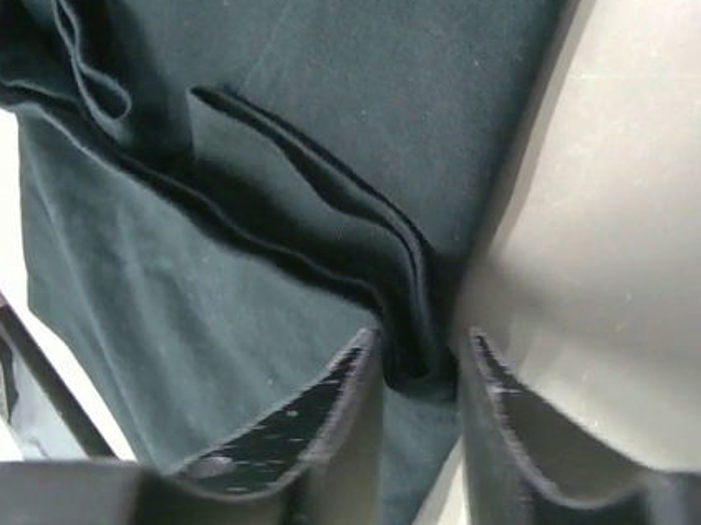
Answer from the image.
(1) If the gripper moves 40 mm in the direction it points, is it still short of the black cloth at [264, 63], or not?
Solution: Yes
(2) Tell me the sideways offset of the black cloth at [264, 63] relative to the end effector. [mm] Answer in a sentence.
Solution: It's 41 mm left.
